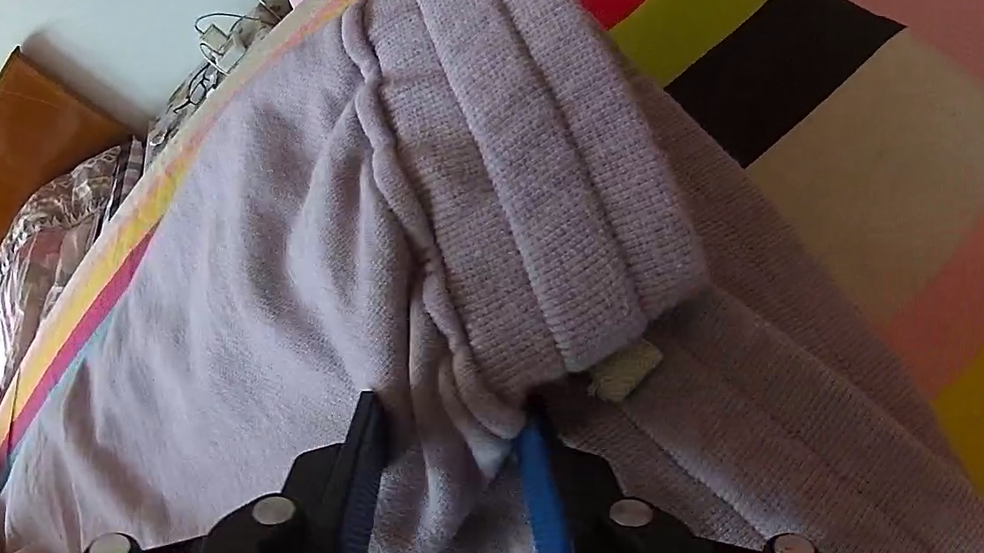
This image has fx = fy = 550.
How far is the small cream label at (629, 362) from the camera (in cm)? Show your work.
Actual span: about 1.6 cm
Opposite edges: (596, 396), (650, 342)
Span in the image = sqrt((650 - 596)^2 + (396 - 342)^2) = 76 px
Depth = focal length * actual span / span in the image = 550 * 1.6 / 76 = 11.6 cm
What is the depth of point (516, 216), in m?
0.108
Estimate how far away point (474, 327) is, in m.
0.107
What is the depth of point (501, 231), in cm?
10.9
